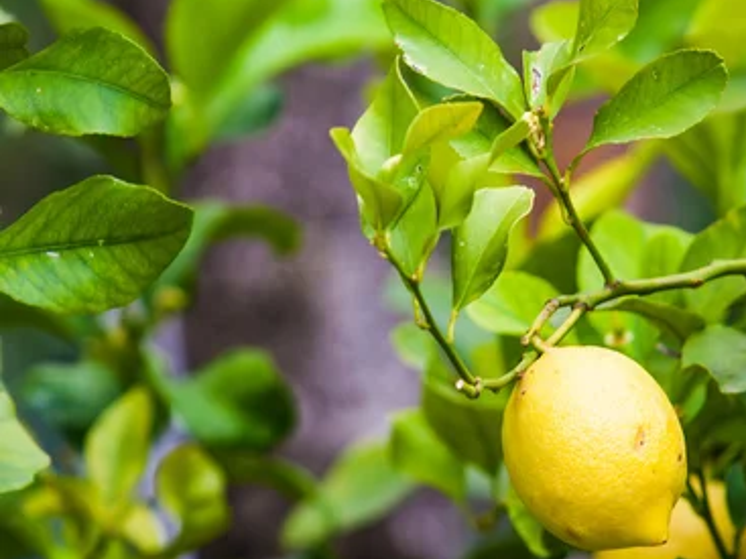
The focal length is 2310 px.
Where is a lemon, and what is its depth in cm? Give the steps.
Location: (594, 450)
Opposite edges: (549, 350), (639, 545)
Apparent size = √((639 − 549)² + (545 − 350)²) = 215 px
Actual size ≈ 7.8 cm
Distance from the camera = focal length × actual size / apparent size = 2310 × 7.8 / 215 = 83.8 cm
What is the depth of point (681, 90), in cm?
85.8
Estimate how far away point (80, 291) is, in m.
0.863
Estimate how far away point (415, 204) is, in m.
0.828
